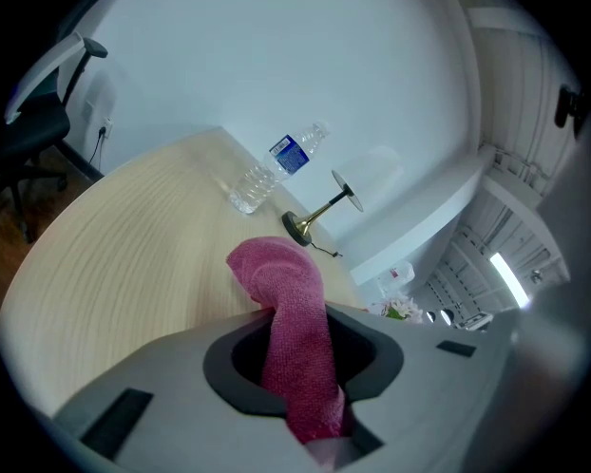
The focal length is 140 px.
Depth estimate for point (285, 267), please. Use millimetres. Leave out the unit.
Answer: 100
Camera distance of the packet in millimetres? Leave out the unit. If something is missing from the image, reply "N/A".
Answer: N/A
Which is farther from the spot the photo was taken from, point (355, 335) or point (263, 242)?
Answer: point (263, 242)
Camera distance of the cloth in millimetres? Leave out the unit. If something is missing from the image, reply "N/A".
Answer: 94
